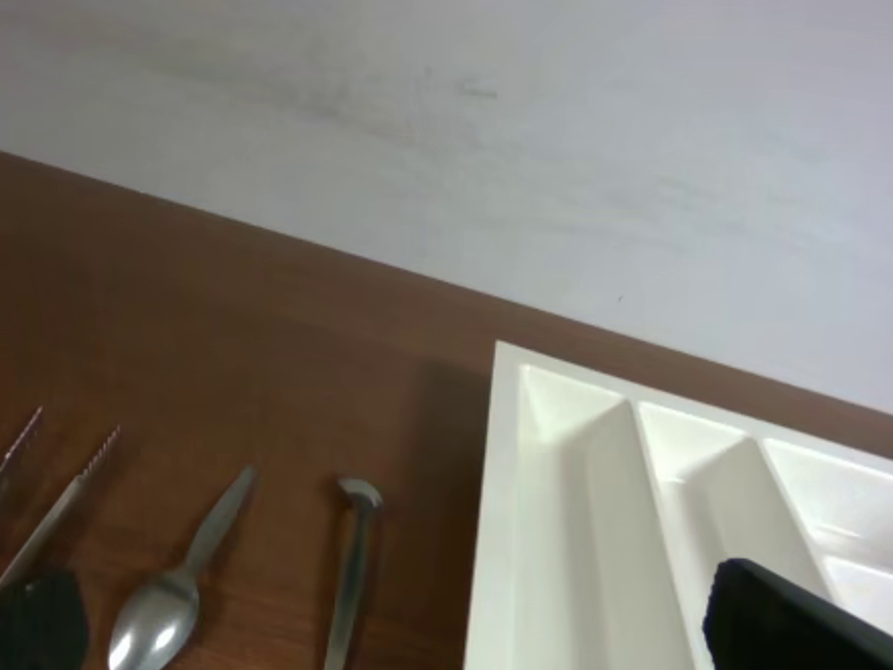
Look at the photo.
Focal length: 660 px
In gripper-forward terms, how far away is the spoon near (163, 608) from the tips?
(a) 119 millimeters
(b) 195 millimeters
=> a
In gripper-forward terms, how far away is the short metal utensil near (366, 498) from the tips?
(a) 214 millimeters
(b) 408 millimeters
(c) 780 millimeters
(d) 1489 millimeters
=> a
Operator question: how far should I jog the arm left/right and up/down to center on the spoon near (163, 608)?
(a) right: 94 millimeters / up: 128 millimeters
(b) left: 94 millimeters / up: 128 millimeters
(c) left: 94 millimeters / down: 128 millimeters
(d) right: 94 millimeters / down: 128 millimeters
=> c
Would you need to slide right to line up with the short metal utensil near (366, 498)?
(a) No
(b) Yes
=> a
